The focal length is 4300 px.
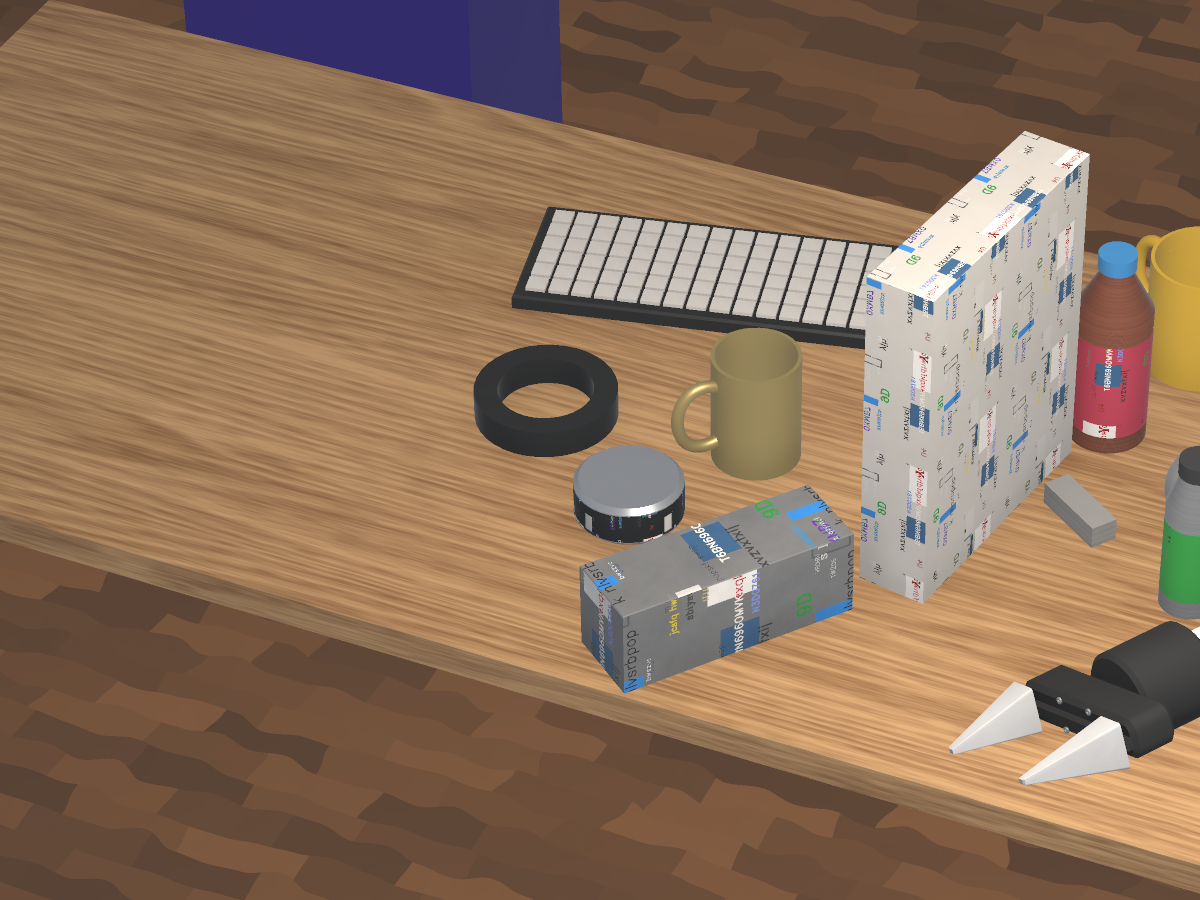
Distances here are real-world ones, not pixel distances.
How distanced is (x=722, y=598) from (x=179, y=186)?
76.1cm

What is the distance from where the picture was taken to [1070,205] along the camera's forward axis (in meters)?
3.15

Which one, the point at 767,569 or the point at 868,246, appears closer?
the point at 767,569

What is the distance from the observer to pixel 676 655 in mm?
3118

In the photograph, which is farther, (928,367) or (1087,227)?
(1087,227)

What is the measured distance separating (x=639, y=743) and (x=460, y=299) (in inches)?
30.52

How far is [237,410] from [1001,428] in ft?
2.02

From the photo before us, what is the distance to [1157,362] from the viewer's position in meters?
3.39

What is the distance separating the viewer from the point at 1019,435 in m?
3.23

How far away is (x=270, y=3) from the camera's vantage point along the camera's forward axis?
458.6cm

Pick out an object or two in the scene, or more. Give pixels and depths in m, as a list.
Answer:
- box (971,364): 3.106 m

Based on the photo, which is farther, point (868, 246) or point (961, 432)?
point (868, 246)

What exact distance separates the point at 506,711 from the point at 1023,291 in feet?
3.86

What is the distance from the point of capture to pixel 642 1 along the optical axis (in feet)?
17.00

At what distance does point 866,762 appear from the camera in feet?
10.01

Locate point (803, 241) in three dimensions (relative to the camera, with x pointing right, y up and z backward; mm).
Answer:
(167, 171, -3522)

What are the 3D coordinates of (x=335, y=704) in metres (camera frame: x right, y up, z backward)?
(-0.258, -0.248, -4.193)

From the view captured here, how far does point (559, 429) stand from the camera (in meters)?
3.32
